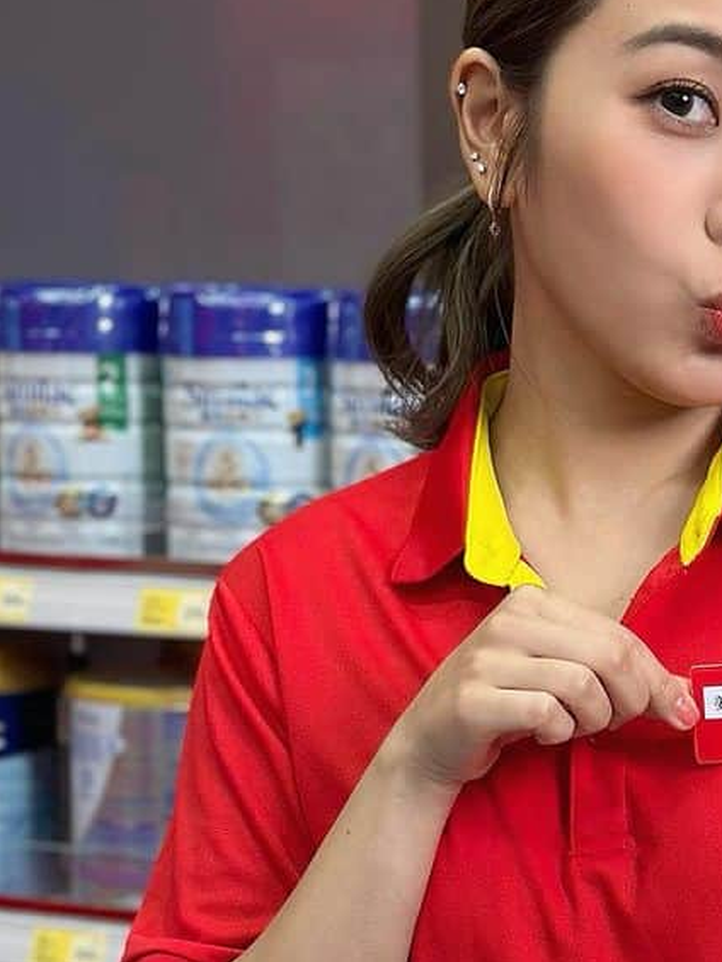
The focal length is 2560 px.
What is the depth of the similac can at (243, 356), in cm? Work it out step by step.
Opposite edges: (162, 363), (324, 363)
True size ~ 17.8 cm
Size in the image = 324 - 162 = 162 px
Distance = focal length * true size / size in the image = 2560 * 17.8 / 162 = 281.3 cm
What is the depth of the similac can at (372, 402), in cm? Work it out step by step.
Opposite edges: (355, 292), (360, 481)
True size ~ 20.7 cm
Size in the image = sqrt((360 - 355)**2 + (481 - 292)**2) = 189 px
Distance = focal length * true size / size in the image = 2560 * 20.7 / 189 = 280.4 cm
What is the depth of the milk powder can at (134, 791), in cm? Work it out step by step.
Opposite edges: (127, 677), (116, 908)
True size ~ 27.2 cm
Size in the image = sqrt((127 - 116)**2 + (908 - 677)**2) = 231 px
Distance = focal length * true size / size in the image = 2560 * 27.2 / 231 = 301.4 cm
